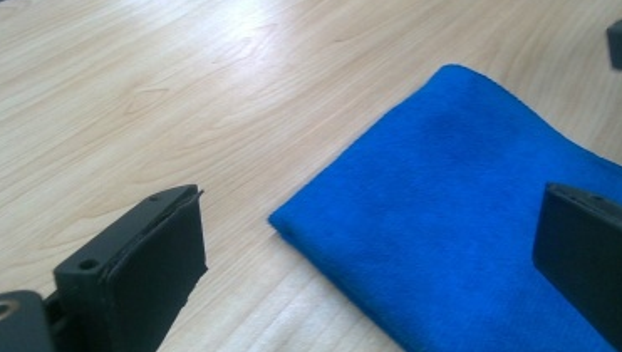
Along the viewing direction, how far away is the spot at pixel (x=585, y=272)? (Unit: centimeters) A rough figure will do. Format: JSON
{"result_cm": 7}
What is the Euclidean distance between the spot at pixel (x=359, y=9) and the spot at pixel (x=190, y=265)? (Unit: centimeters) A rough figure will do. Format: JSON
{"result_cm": 27}
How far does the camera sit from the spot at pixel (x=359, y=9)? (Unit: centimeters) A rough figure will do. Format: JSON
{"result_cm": 30}
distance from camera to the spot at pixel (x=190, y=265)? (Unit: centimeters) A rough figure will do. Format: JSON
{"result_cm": 9}
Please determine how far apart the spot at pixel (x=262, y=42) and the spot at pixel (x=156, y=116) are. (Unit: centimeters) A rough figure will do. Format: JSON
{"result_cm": 10}
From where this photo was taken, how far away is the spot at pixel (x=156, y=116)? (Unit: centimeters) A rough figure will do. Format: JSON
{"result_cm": 24}
